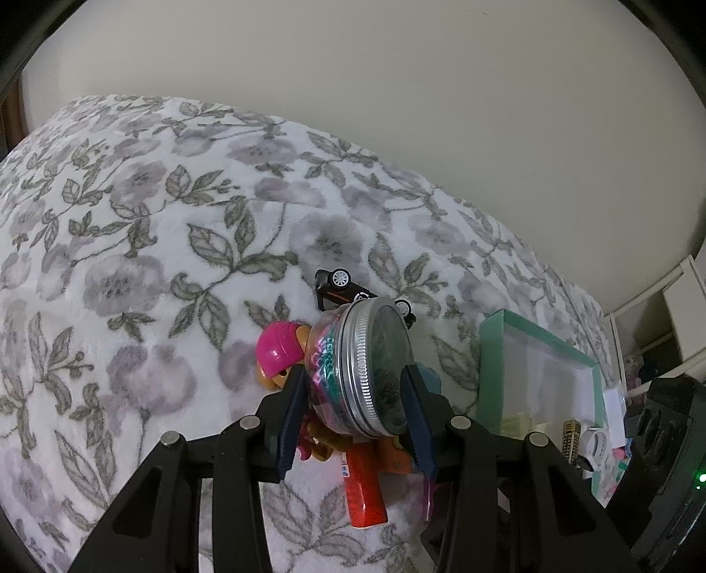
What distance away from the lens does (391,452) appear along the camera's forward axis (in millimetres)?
137

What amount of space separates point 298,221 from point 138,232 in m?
0.138

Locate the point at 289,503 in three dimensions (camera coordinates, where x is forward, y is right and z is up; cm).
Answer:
(12.5, -3.7, -11.8)

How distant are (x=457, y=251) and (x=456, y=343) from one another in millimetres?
112

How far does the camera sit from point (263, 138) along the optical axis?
0.261 metres

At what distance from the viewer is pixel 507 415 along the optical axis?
200mm

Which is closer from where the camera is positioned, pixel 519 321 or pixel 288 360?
pixel 288 360

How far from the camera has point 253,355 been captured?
0.160 m

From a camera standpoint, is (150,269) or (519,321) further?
(519,321)

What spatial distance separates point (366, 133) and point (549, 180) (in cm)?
27.2

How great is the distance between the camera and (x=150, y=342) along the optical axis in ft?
0.452

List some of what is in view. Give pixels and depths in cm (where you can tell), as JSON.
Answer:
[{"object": "black toy car", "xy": [338, 287], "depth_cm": 16.6}, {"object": "orange block", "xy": [364, 494], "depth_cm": 12.0}, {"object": "shallow green box", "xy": [596, 379]}, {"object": "doll", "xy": [283, 353], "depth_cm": 13.5}, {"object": "bed", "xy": [133, 229], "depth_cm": 16.2}]

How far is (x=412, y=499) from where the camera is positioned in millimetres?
147

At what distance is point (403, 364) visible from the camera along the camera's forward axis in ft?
0.456

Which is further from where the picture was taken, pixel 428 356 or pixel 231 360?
pixel 428 356

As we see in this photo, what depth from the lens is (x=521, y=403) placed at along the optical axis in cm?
21.1

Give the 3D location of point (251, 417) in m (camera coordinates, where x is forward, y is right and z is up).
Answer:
(0.079, -0.033, -0.037)

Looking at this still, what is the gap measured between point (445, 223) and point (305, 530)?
0.316m
